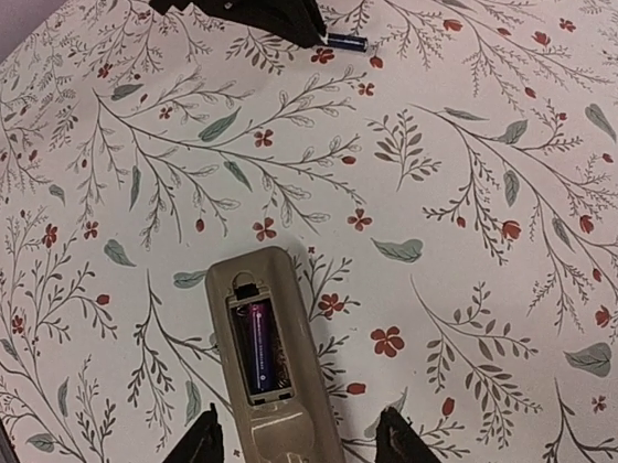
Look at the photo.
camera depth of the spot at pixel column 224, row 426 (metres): 0.184
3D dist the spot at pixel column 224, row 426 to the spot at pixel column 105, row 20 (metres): 0.413
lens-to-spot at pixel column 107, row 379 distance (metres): 0.203
